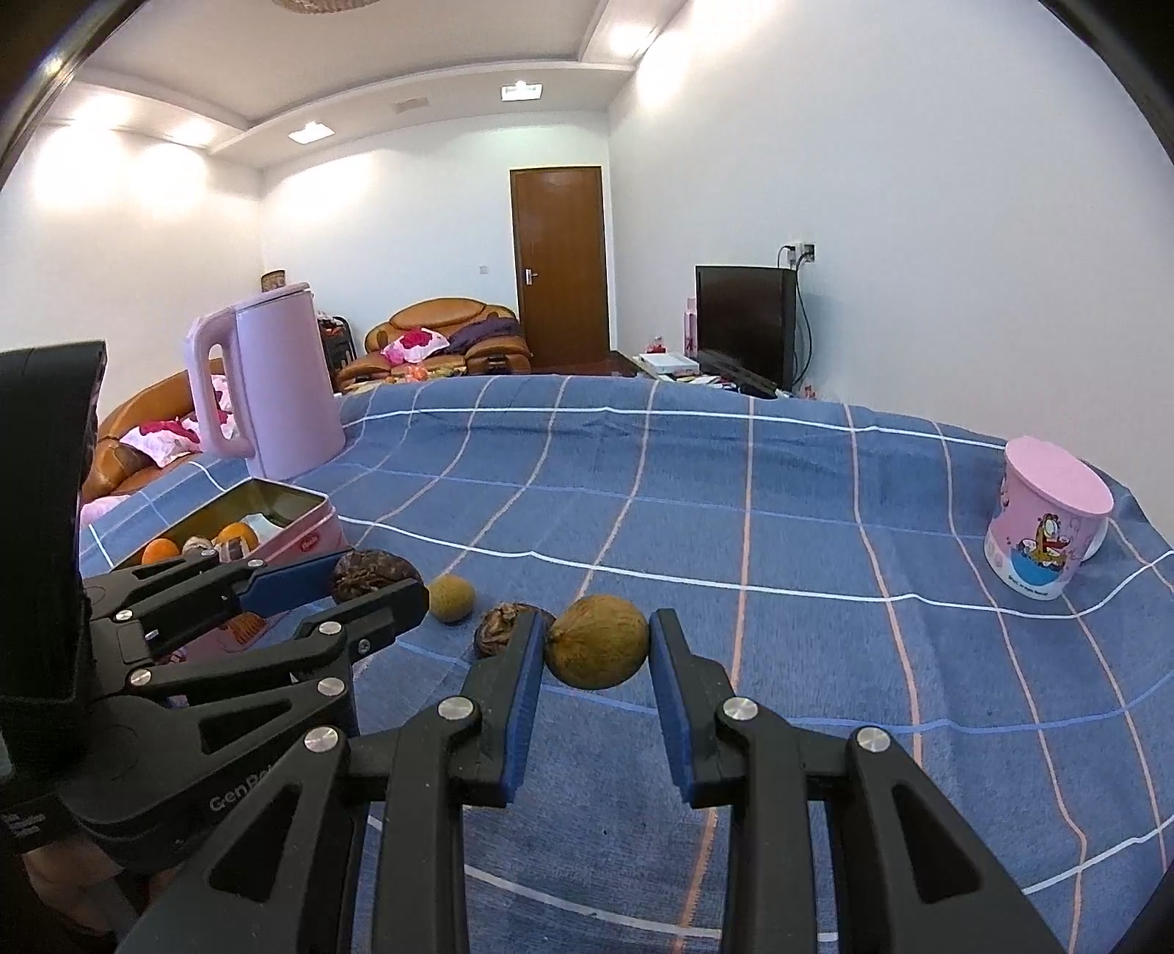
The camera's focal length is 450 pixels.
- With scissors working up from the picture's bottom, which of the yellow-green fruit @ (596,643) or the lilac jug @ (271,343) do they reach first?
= the yellow-green fruit
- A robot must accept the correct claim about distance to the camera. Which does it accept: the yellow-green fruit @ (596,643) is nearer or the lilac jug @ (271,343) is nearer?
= the yellow-green fruit is nearer
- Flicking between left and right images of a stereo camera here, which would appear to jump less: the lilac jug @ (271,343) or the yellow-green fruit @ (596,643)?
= the lilac jug
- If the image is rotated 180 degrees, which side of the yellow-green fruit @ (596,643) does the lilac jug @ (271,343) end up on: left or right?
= right
